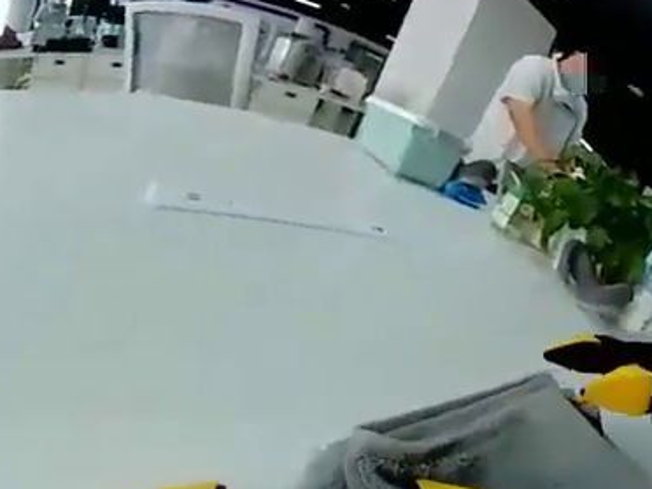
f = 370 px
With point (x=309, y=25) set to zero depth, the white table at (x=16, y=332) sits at -5.27 metres.
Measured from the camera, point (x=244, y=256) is 0.27 metres away.
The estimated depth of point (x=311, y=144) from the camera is 0.71 metres.
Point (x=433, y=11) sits 3.14 metres from the camera.
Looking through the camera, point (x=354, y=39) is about 5.51 metres away.
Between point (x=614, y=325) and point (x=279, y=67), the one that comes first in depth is point (x=614, y=325).
